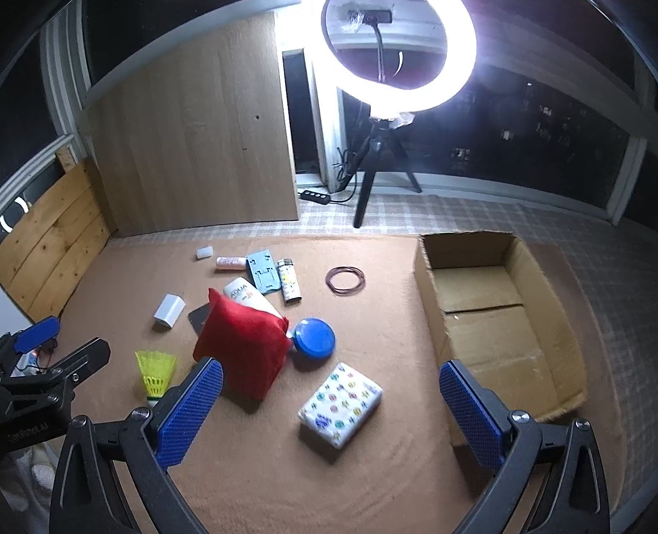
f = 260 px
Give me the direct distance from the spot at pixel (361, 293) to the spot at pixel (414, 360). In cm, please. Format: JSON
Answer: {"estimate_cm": 11.7}
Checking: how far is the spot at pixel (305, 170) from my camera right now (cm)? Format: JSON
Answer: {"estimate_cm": 57.7}
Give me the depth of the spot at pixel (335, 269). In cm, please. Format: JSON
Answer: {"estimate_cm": 38.3}
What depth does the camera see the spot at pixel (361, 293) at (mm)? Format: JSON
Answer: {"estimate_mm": 348}
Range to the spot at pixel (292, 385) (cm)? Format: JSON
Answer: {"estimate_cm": 26.7}
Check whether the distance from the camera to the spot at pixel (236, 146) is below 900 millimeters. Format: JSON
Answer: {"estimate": true}
